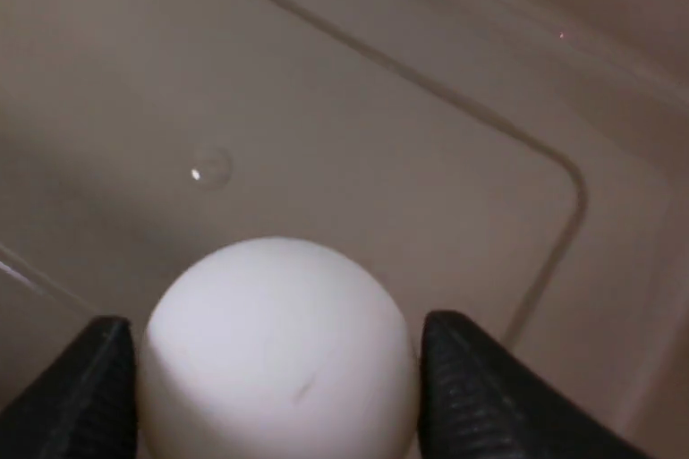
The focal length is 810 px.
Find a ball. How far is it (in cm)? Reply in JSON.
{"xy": [276, 372], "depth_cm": 9.9}
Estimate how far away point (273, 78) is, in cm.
23.0
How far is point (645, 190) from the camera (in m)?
0.215
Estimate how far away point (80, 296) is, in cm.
21.2
